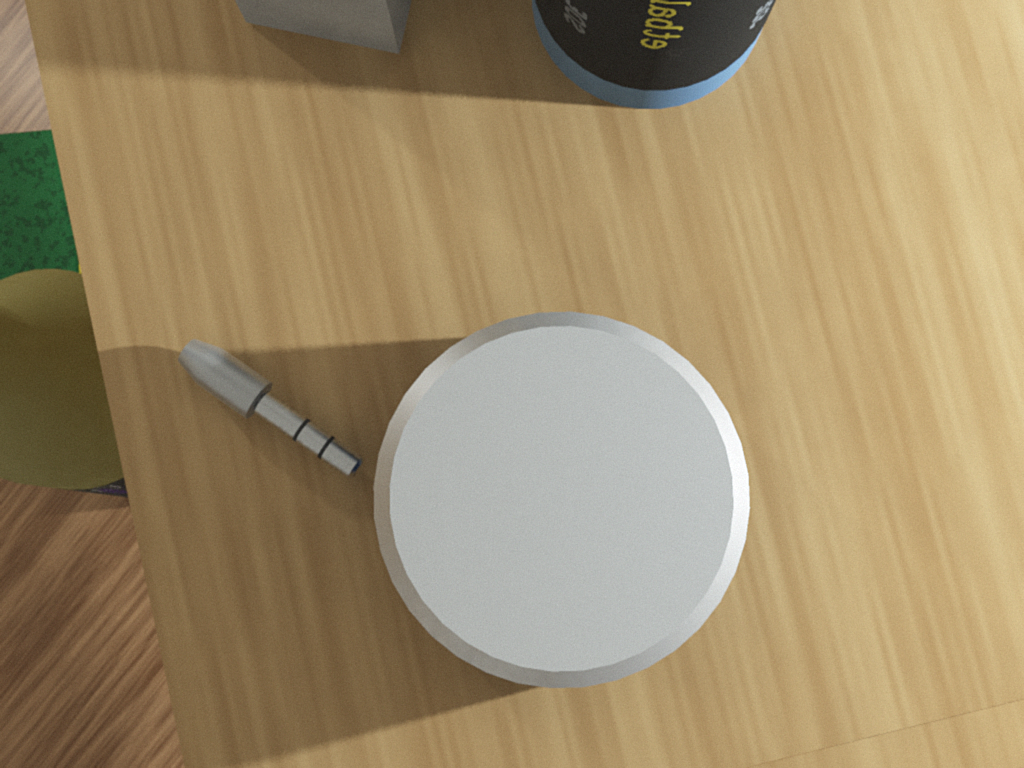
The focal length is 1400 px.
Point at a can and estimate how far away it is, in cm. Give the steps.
Position in the image: (561, 499)
Edges: (561, 312), (561, 687)
Span in the image = 687 − 312 = 375 px
Real span ≈ 8.4 cm
Depth = focal length × real span ÷ span in the image = 1400 × 8.4 ÷ 375 = 31.4 cm
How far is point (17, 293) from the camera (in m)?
0.454
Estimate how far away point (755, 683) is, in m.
0.341
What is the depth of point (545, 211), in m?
0.355
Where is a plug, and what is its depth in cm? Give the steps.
Position in the image: (261, 402)
Edges: (183, 348), (358, 469)
Span in the image = √((358 − 183)² + (469 − 348)²) = 213 px
Real span ≈ 5.2 cm
Depth = focal length × real span ÷ span in the image = 1400 × 5.2 ÷ 213 = 34.2 cm
